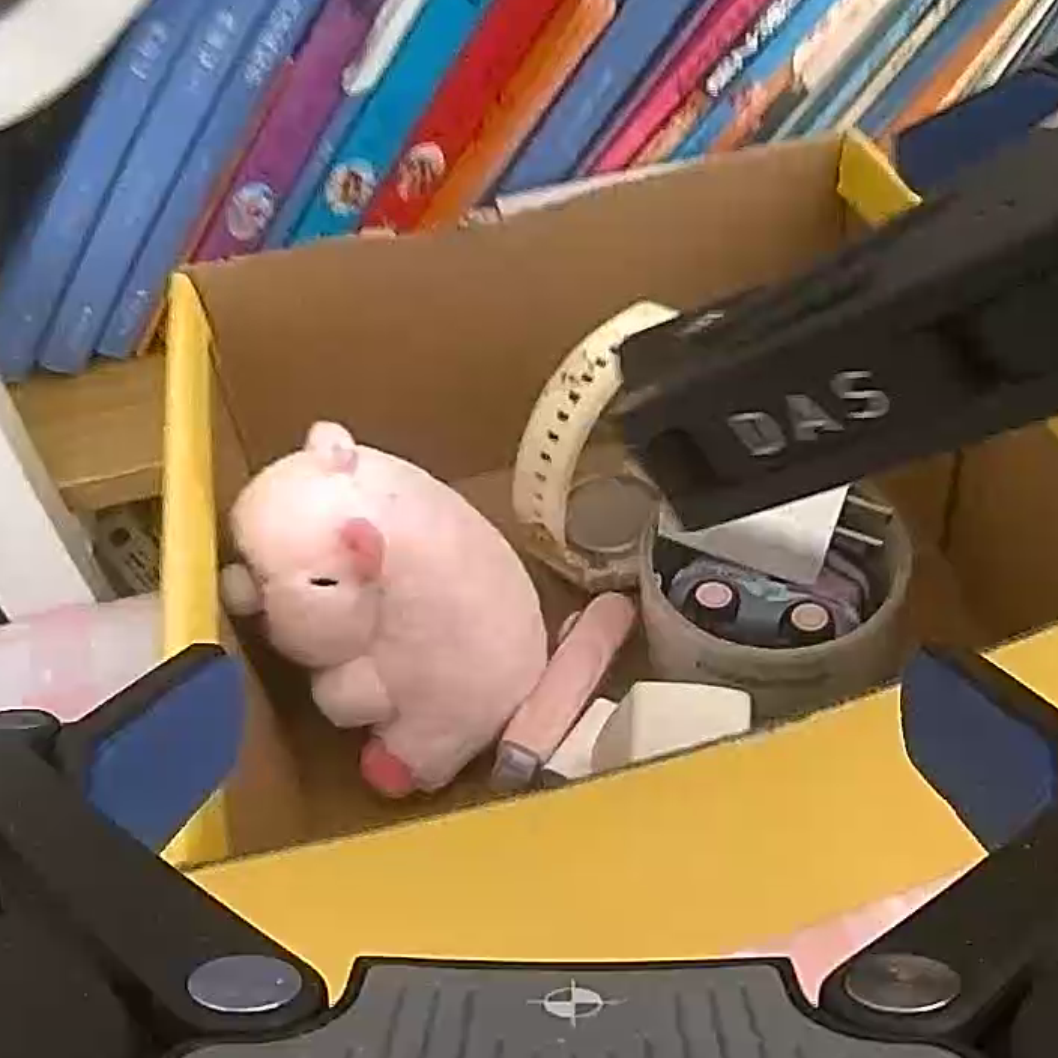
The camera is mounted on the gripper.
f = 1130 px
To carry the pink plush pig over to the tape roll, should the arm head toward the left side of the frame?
no

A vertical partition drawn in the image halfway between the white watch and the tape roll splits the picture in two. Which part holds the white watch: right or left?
left

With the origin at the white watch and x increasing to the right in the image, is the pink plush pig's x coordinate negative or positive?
negative

